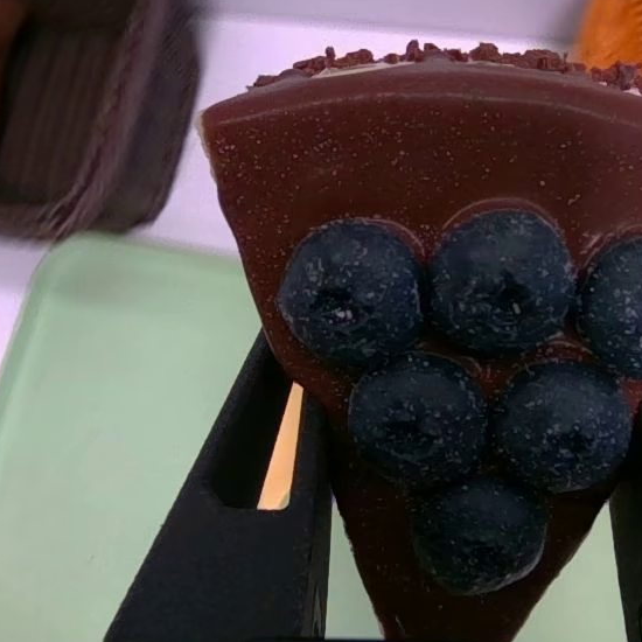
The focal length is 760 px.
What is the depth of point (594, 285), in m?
0.079
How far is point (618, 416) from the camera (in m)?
0.083
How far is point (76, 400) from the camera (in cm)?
44.8
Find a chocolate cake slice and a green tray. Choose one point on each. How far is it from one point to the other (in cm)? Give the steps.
Chocolate cake slice: pixel (513, 230), depth ≈ 7.5 cm
Green tray: pixel (134, 335), depth ≈ 45.2 cm
Difference across the image ≈ 16.8 cm
Depth difference = 45.2 - 7.5 = 37.7 cm
Straight-line distance = √(difference across the image² + depth difference²) = √(16.8² + 37.7²) = 41.3 cm
